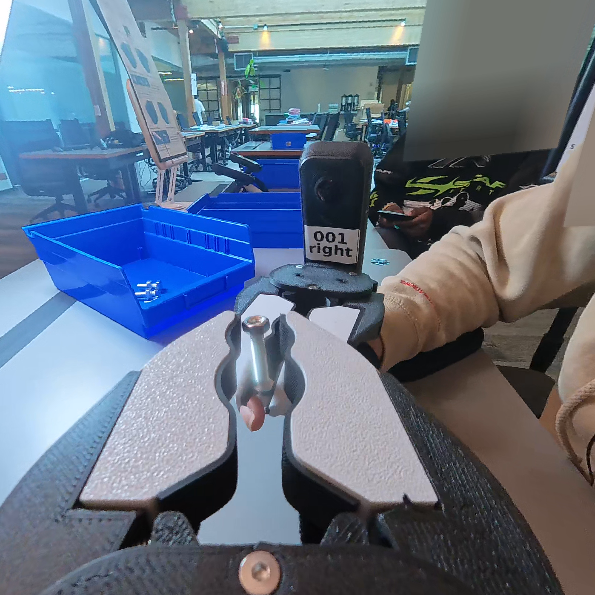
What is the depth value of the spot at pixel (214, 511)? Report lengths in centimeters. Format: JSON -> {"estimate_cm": 6.8}
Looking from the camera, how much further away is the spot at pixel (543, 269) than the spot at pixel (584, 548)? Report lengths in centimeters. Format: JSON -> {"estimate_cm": 14.2}
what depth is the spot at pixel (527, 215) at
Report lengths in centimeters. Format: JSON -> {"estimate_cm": 37.5}
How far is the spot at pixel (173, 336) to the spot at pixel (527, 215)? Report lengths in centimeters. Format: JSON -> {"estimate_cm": 40.9}
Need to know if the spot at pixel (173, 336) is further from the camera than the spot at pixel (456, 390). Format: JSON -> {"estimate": true}
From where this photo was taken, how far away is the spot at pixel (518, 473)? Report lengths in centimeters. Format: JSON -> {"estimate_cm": 27.3}
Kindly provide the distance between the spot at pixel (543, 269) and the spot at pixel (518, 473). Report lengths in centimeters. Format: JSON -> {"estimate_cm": 19.8}
